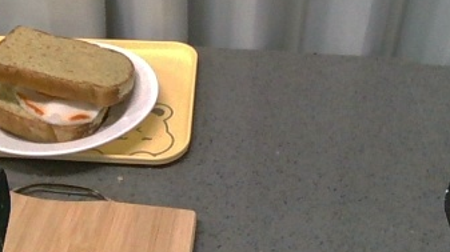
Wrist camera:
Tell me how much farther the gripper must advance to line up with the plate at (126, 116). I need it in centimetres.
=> approx. 36.0 cm
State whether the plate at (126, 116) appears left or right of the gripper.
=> left
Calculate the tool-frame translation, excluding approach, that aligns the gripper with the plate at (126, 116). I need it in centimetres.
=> 5.6 cm left and 24.3 cm down
